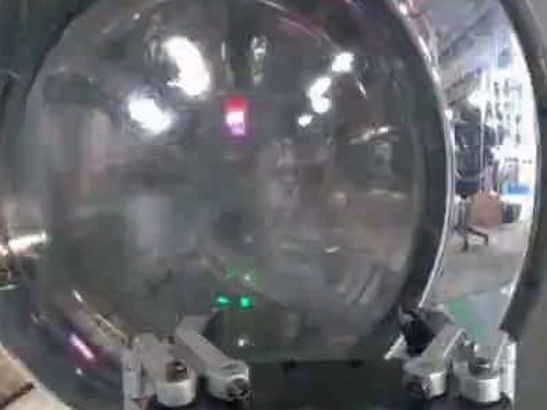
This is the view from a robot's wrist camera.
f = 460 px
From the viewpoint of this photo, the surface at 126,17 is 0.364 metres away.
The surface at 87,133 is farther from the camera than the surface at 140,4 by 0.079 metres.
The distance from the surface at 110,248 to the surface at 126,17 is 0.189 metres.
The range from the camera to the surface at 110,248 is 0.404 metres.
